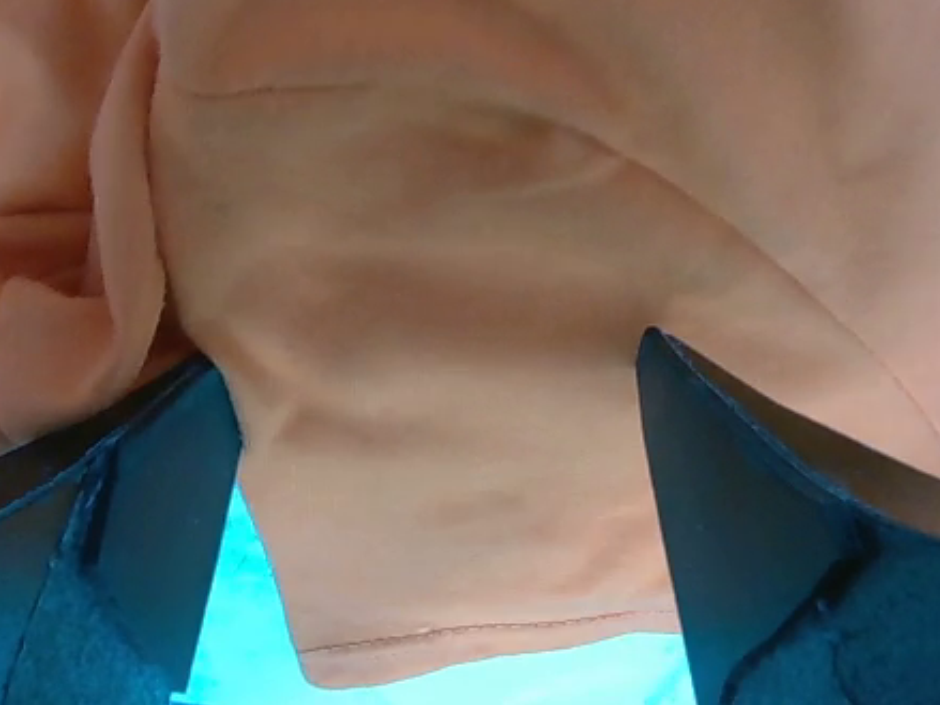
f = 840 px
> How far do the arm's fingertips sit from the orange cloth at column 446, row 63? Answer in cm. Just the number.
5.8
